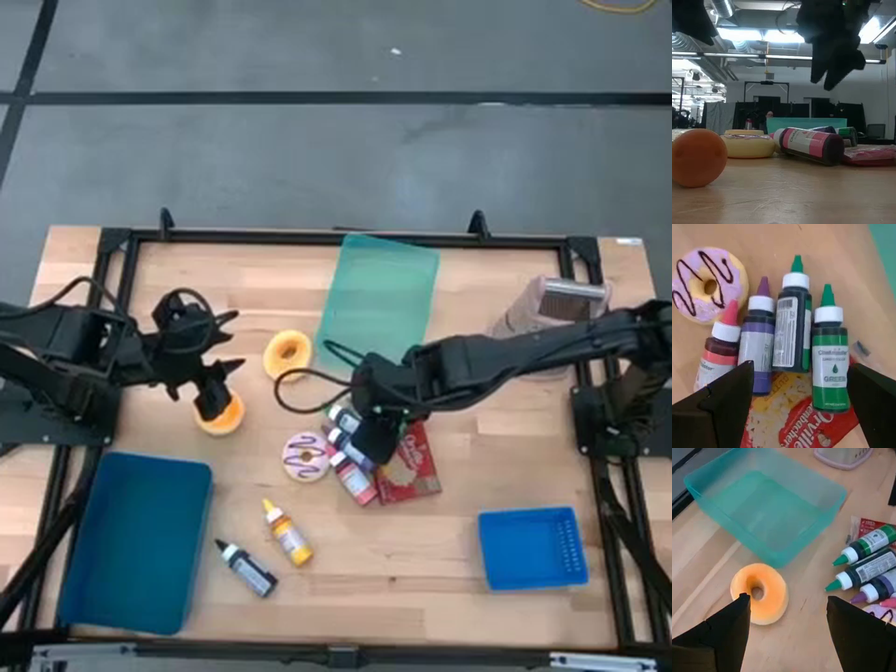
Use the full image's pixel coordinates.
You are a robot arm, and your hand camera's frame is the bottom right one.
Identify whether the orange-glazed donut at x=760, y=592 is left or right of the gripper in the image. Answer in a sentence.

In the photo, the orange-glazed donut at x=760, y=592 is found to the left of the gripper.

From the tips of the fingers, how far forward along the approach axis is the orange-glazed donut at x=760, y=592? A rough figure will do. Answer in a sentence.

Along the tool axis, the orange-glazed donut at x=760, y=592 sits beyond the tool tip by 0.20m.

